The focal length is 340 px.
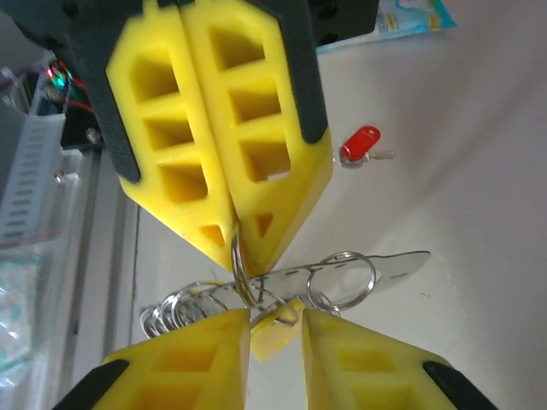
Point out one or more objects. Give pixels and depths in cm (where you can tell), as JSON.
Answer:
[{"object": "bench", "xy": [461, 171], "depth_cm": 30.9}, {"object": "keyring", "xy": [184, 309]}, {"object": "yellow key", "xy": [273, 337]}, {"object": "smaller round ring", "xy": [342, 278]}, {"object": "red key", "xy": [360, 143], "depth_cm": 32.3}]

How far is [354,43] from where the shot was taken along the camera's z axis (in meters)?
0.395

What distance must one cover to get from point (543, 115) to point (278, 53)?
0.384 metres

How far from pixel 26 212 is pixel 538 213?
0.458 m

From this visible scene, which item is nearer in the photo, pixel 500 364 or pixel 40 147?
pixel 500 364

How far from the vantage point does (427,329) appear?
0.248 meters

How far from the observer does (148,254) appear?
284mm

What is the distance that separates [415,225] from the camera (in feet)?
0.940

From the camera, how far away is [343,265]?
27.1 cm

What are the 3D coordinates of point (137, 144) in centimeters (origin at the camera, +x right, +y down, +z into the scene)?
(-3.1, -1.4, 7.8)

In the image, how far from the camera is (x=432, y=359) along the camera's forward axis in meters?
0.065

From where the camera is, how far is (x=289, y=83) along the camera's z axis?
72 millimetres

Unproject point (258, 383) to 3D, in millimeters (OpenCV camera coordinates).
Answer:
(-9, 126, 236)

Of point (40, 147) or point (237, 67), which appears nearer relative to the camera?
point (237, 67)

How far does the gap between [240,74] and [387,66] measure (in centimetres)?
35.7

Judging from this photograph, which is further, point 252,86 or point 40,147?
point 40,147

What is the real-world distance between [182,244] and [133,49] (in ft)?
0.751

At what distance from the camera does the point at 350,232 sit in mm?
286
